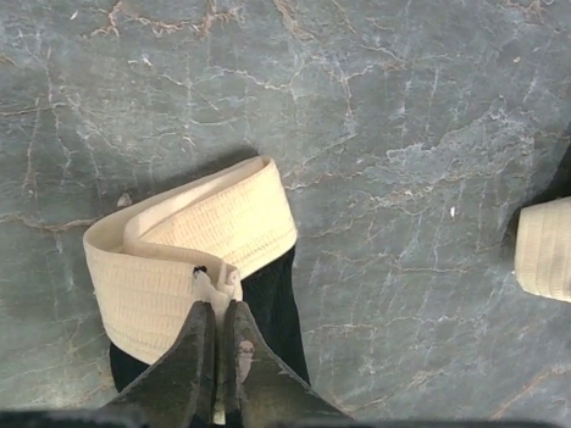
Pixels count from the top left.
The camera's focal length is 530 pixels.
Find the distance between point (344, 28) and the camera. 0.204 m
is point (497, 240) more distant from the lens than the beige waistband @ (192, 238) yes
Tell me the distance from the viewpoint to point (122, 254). 0.165 m
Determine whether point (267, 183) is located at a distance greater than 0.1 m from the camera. yes
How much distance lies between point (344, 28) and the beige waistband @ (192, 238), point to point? 0.097 m
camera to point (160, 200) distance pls 0.180 m
